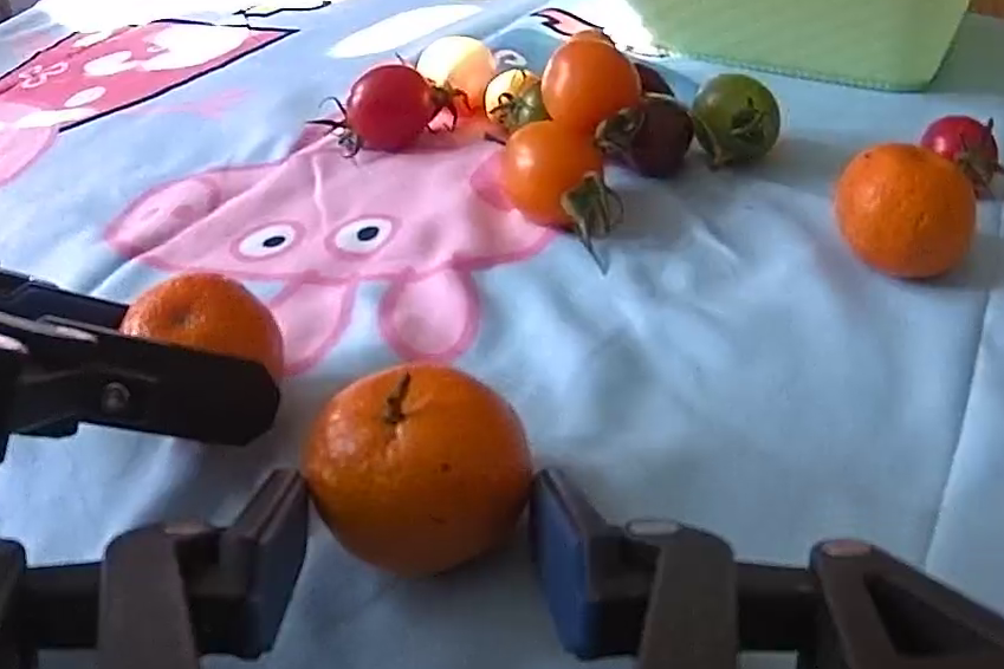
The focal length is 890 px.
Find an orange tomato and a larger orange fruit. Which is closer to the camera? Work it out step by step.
Orange tomato: at (589, 80), depth ~ 25.2 cm
Larger orange fruit: at (419, 465), depth ~ 13.4 cm
Comparison: 13.4 < 25.2
Closer to the camera: larger orange fruit
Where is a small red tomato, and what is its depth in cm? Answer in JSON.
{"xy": [964, 140], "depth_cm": 22.1}
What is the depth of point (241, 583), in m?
0.10
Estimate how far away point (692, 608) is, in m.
0.08
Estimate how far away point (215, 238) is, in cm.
28.6
